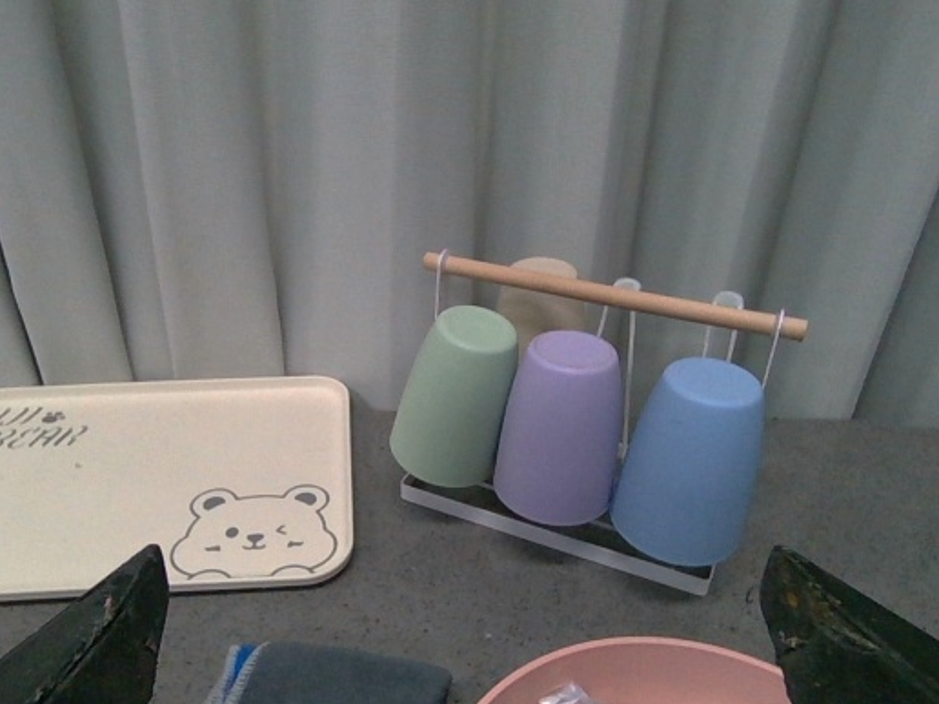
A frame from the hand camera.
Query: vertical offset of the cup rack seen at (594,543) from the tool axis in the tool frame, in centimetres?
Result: 26.2 cm down
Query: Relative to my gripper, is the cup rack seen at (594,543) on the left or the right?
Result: right
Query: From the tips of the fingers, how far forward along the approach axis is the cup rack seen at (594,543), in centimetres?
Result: 30.5 cm
